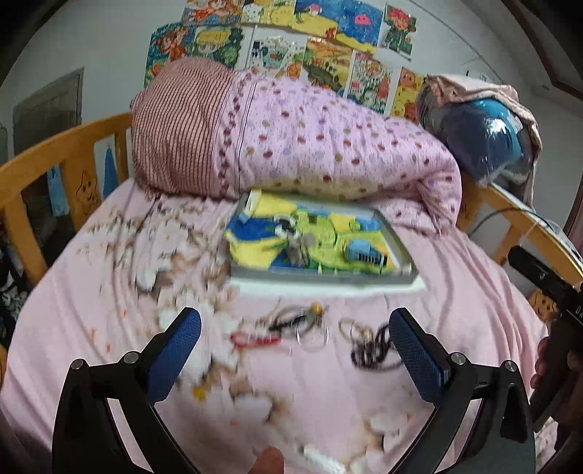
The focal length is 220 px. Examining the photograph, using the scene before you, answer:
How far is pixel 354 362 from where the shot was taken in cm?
26.0

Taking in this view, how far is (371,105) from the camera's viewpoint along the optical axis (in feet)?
3.49

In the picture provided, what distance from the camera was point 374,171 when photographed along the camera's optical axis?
468 millimetres

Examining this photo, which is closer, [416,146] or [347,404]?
[347,404]

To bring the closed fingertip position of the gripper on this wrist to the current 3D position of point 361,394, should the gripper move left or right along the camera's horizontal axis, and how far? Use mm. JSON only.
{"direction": "right", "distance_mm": 85}

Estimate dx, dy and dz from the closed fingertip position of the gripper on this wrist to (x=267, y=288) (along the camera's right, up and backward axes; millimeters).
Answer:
(-39, -32, -212)

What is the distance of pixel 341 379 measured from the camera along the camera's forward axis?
0.777ft

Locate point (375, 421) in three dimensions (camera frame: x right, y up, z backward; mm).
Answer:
(98, -208, -190)

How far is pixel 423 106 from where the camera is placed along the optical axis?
69.7 cm

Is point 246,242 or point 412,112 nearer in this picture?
point 246,242

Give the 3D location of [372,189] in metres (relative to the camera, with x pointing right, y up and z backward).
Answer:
(0.195, 0.137, -0.509)

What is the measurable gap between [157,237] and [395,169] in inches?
21.09

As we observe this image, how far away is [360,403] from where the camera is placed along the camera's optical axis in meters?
0.21

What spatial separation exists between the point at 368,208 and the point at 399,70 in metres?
1.11

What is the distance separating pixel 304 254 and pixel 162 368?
1.085ft

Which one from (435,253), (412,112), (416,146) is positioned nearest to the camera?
(416,146)

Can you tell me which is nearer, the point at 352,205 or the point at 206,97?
the point at 206,97

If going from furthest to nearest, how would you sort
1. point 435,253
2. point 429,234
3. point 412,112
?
1. point 412,112
2. point 429,234
3. point 435,253

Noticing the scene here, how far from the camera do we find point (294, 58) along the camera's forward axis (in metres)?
0.84

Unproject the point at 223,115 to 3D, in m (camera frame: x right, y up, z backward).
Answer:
(-0.155, 0.292, -0.423)

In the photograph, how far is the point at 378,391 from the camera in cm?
22.6

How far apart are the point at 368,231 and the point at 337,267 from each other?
176 mm

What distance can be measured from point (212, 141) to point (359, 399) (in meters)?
0.52

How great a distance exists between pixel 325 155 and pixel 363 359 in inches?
15.78

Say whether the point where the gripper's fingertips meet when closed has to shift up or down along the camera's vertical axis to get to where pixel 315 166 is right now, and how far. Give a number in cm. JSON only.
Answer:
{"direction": "up", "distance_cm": 20.6}

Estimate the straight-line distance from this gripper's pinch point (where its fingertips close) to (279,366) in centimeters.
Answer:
15.4

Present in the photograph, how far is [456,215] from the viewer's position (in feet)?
1.72
